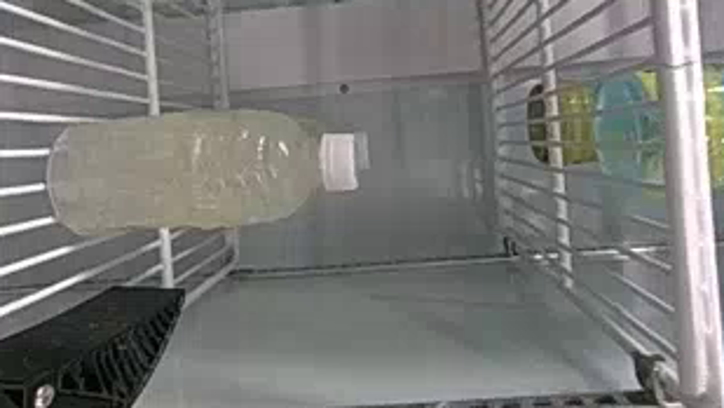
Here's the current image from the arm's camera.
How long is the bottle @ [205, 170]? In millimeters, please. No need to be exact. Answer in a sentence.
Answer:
A ruler laid along the bottle @ [205, 170] would read about 158 mm.
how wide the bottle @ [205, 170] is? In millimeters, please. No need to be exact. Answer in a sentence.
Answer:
In reality, the bottle @ [205, 170] is 60 mm wide.
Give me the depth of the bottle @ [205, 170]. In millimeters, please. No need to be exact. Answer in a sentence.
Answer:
From the viewpoint of this photo, the bottle @ [205, 170] is 249 mm away.
